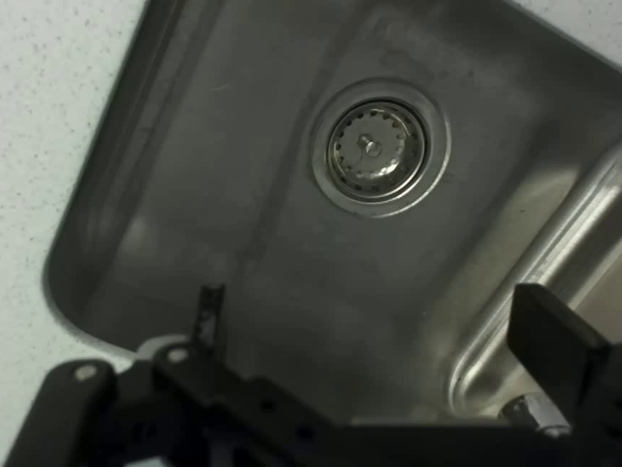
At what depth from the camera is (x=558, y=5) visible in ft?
0.868

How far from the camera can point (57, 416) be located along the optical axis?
91 millimetres

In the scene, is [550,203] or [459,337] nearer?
[550,203]

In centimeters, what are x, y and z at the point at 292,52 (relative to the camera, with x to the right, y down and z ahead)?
(-1.5, -13.8, 40.2)

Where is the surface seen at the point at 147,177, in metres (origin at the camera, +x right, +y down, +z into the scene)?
(-0.133, -0.046, 0.418)

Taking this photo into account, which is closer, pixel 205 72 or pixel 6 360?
pixel 6 360

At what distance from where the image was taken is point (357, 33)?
0.399m

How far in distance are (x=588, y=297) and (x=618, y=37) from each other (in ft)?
0.827

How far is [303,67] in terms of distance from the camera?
0.410m

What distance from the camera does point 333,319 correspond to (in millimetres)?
498

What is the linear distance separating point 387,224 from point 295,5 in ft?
0.649

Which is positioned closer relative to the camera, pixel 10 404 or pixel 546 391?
pixel 546 391

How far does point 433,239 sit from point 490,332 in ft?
0.339

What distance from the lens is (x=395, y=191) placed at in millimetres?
473

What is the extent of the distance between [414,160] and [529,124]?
0.311ft

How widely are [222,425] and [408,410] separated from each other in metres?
0.464

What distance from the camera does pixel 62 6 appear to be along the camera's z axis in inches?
9.32

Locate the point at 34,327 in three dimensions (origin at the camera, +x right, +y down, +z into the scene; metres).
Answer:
(-0.163, 0.055, 0.297)

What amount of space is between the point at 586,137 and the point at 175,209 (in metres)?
0.342

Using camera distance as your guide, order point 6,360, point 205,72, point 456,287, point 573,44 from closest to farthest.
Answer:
point 573,44 → point 6,360 → point 205,72 → point 456,287

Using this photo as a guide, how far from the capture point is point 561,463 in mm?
81

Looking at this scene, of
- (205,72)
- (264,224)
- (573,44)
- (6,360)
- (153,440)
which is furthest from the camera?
(264,224)

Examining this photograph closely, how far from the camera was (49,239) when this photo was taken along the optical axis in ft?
0.915
